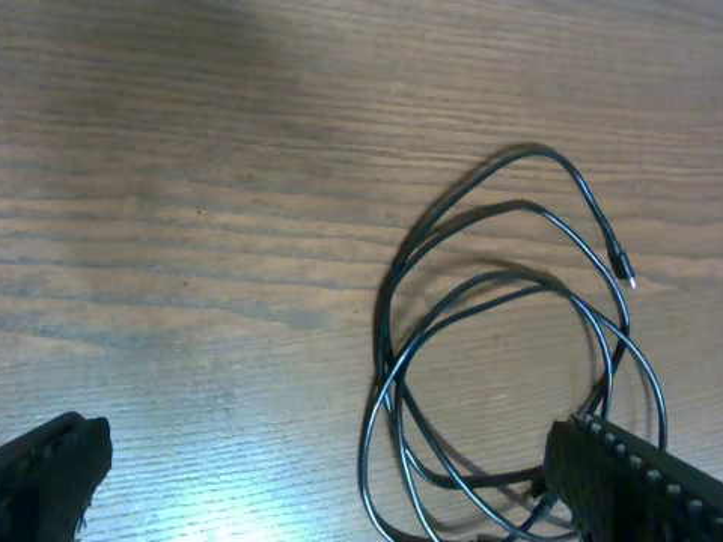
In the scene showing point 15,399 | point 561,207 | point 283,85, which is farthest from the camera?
point 561,207

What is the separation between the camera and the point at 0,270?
19.9cm

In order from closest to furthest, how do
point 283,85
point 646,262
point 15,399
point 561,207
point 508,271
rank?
point 15,399 → point 283,85 → point 508,271 → point 561,207 → point 646,262

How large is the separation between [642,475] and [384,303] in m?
0.19

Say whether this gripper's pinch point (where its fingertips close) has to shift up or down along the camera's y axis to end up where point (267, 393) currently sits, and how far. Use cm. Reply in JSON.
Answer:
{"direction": "down", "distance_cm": 2.8}

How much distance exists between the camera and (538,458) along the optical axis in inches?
12.21

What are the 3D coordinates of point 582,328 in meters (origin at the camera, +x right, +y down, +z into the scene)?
(0.143, 0.038, 0.326)

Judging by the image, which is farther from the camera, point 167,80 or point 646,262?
point 646,262

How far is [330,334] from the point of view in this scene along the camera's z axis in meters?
0.26

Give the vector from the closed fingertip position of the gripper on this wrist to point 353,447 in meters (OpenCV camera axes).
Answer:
(0.002, 0.061, 0.167)

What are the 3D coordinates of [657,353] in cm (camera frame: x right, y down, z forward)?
(20.7, 5.8, 35.3)

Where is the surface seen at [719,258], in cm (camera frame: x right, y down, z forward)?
(26.9, -1.0, 38.2)

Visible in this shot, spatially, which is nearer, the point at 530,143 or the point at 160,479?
the point at 160,479

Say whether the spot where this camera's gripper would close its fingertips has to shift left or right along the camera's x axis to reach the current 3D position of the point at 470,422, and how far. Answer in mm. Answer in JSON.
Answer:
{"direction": "right", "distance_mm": 70}

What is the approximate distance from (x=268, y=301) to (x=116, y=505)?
11.6 centimetres

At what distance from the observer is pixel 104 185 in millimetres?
216

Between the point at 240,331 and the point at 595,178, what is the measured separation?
0.25m

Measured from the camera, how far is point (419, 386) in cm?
27.8

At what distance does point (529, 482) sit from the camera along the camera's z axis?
0.31 meters

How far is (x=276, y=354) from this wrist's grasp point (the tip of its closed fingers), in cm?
15.6

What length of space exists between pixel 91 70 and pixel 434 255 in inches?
7.75

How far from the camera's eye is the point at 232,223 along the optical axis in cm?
23.9

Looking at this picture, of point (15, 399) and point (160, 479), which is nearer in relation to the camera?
point (15, 399)

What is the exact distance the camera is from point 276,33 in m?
0.25

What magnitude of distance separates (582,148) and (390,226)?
0.498ft

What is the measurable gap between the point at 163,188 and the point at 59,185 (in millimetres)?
44

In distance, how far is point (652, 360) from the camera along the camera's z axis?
0.35 metres
